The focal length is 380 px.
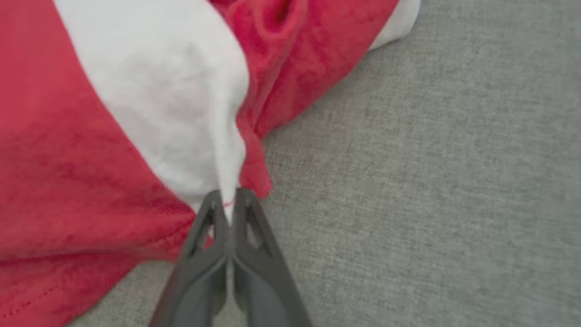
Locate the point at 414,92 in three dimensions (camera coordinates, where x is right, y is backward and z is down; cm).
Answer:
(4.4, -14.9, -2.6)

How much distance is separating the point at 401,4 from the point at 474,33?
3.6 cm

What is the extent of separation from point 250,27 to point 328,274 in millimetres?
76

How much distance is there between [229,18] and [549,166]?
0.107 metres

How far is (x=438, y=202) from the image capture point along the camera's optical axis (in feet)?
0.418

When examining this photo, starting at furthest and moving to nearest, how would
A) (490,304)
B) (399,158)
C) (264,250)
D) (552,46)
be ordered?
(552,46)
(399,158)
(490,304)
(264,250)

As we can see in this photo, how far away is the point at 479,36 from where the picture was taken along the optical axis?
0.162 m

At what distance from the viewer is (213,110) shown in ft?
0.321

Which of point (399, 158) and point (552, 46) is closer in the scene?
point (399, 158)

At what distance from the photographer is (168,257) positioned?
118 millimetres

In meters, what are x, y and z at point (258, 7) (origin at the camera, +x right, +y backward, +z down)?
(-0.009, -0.109, -0.044)

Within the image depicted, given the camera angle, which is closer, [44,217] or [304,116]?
[44,217]

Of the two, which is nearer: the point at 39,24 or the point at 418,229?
the point at 39,24

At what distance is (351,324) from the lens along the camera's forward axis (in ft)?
0.366

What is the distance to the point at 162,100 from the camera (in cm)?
9.6

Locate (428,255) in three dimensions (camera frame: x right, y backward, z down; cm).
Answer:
(3.9, -11.9, 2.7)

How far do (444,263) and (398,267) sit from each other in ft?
0.041

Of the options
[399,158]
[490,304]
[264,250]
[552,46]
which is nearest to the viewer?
[264,250]

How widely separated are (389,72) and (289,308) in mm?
113

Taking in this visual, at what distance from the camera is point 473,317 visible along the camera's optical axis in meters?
0.111

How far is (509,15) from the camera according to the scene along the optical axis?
167 millimetres

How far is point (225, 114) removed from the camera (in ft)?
0.322

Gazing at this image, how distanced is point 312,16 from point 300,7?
0.012 metres
